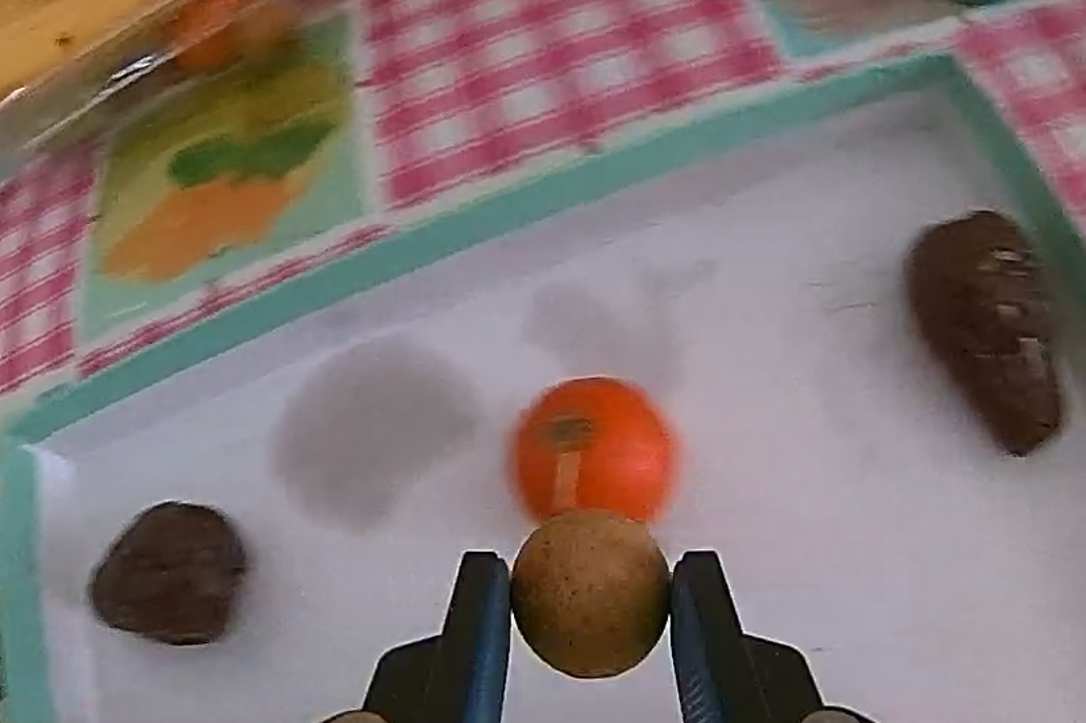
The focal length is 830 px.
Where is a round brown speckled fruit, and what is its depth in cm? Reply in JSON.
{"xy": [592, 595], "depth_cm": 12.0}
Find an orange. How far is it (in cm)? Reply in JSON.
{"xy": [592, 447], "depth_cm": 16.7}
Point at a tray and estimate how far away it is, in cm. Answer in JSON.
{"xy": [989, 630], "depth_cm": 16.3}
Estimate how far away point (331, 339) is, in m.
0.223
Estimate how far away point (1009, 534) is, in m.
0.170
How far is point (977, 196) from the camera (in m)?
0.197
